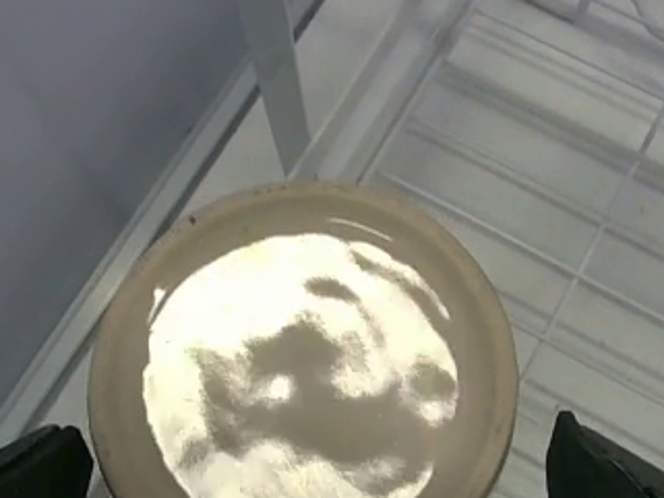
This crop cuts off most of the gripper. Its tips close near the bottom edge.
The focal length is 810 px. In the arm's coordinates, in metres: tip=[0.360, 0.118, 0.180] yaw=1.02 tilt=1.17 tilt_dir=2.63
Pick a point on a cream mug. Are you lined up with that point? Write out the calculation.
Cream mug: pixel (298, 370)
Where the gripper would land if lowered straight down: (307, 486)
Error right in the picture ≈ 0.000 m
Error up in the picture ≈ 0.017 m
Picture right, in the arm's axes = (cos(yaw), sin(yaw)) = (cos(1.02), sin(1.02)) = (0.523, 0.852)
Picture up, in the arm's axes = (-sin(yaw), cos(yaw)) = (-0.852, 0.523)
Move = error right × picture right + error up × picture up = 0.000 × (0.523, 0.852) + 0.017 × (-0.852, 0.523) = (-0.014, 0.009) m
Goal = tip + move = (0.360, 0.118) + (-0.014, 0.009) = (0.346, 0.127) m
Length of the move = √((-0.014)² + 0.009²) = 0.017 m
Lined up (within 0.02 m)? 0.017 < 0.02, so yes
